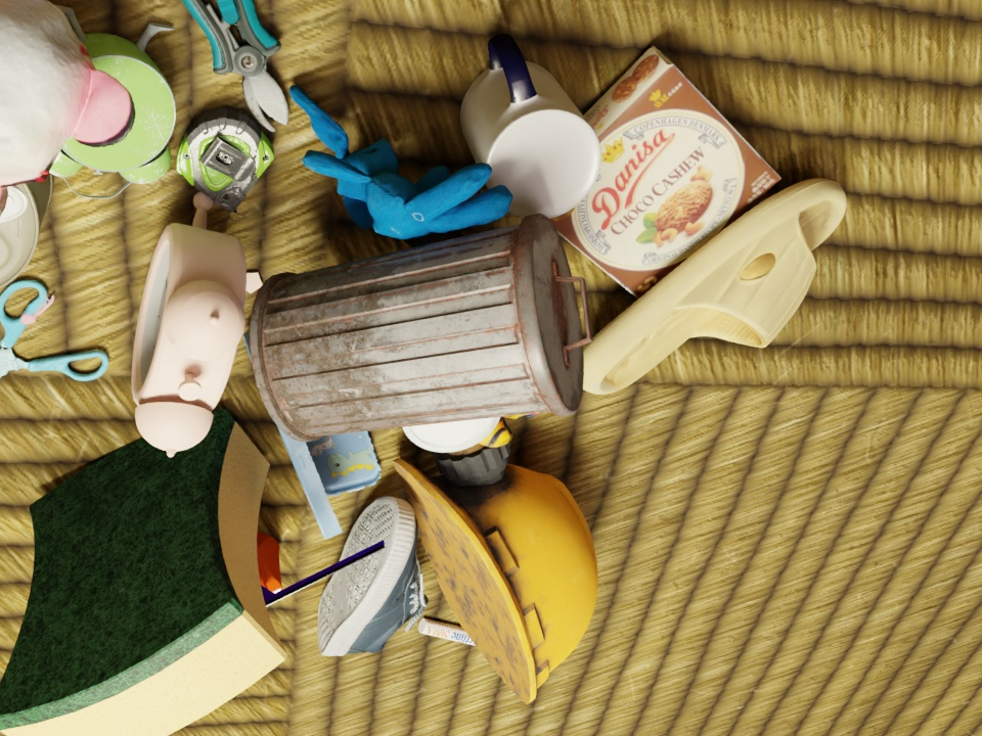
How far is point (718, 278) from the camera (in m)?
0.716
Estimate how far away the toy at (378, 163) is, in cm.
63.2
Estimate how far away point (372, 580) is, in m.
0.865
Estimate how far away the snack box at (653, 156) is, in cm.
72.2
